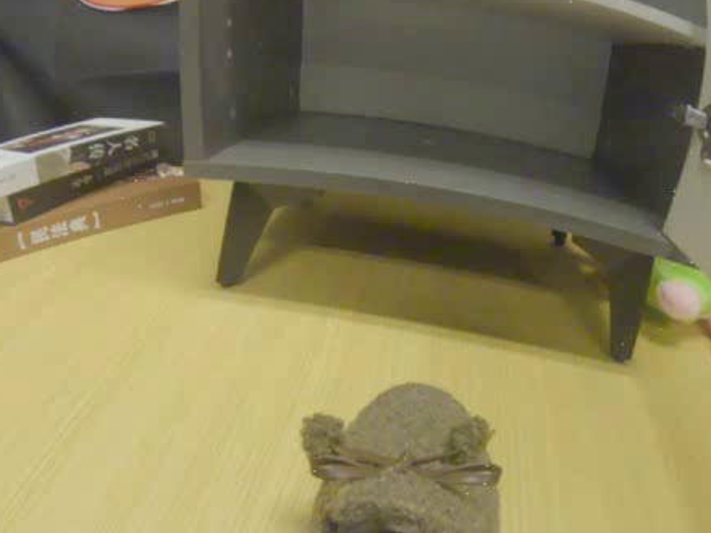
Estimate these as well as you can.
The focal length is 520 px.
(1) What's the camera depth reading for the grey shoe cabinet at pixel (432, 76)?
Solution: approximately 58.7 cm
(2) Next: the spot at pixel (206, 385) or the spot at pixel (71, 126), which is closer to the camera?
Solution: the spot at pixel (206, 385)
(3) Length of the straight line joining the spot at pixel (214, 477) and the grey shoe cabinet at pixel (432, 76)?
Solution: approximately 55.0 cm
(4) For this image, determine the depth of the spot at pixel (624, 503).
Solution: approximately 25.0 cm
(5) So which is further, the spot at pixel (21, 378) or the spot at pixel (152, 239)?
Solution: the spot at pixel (152, 239)
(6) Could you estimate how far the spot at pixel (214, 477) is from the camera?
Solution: approximately 24.3 cm
